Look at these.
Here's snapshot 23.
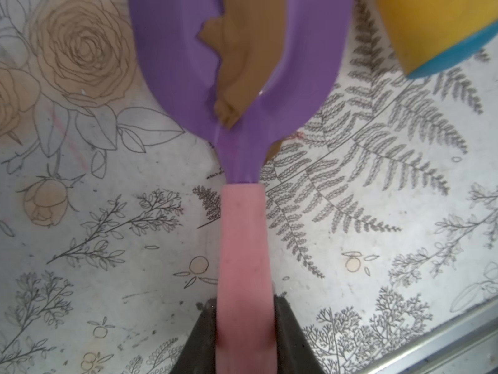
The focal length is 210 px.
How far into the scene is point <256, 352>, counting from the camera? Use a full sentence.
The distance from the camera to point <256, 352> is 71mm.

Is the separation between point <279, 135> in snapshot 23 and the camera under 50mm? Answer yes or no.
No

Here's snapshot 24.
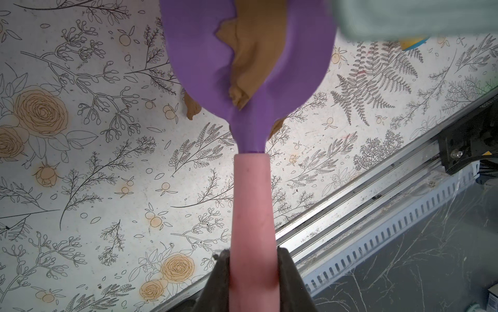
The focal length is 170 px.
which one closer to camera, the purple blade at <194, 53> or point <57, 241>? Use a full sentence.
In the comparison between the purple blade at <194, 53> and point <57, 241>, the closer to the camera is the purple blade at <194, 53>.

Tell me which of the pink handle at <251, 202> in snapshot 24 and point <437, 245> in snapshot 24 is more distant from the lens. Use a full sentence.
Of the pink handle at <251, 202> in snapshot 24 and point <437, 245> in snapshot 24, the one sitting further away is point <437, 245> in snapshot 24.

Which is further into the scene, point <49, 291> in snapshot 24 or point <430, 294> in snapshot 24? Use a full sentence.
Comparing point <430, 294> in snapshot 24 and point <49, 291> in snapshot 24, the more distant object is point <430, 294> in snapshot 24.

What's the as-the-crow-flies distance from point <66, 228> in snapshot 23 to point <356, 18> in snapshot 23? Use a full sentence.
The segment joining point <66, 228> in snapshot 23 and point <356, 18> in snapshot 23 has a length of 145mm.

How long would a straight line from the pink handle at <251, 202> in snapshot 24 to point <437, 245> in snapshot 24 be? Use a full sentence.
The estimated distance from point <437, 245> in snapshot 24 to the pink handle at <251, 202> in snapshot 24 is 438mm.

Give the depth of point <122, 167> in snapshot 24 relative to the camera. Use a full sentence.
From where the picture was taken, point <122, 167> in snapshot 24 is about 182mm away.

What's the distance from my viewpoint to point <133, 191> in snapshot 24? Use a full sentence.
The z-distance from the camera to point <133, 191> in snapshot 24 is 189mm.

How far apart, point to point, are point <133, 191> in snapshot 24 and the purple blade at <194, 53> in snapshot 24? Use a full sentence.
In the real scene, point <133, 191> in snapshot 24 and the purple blade at <194, 53> in snapshot 24 are separated by 175mm, point to point.

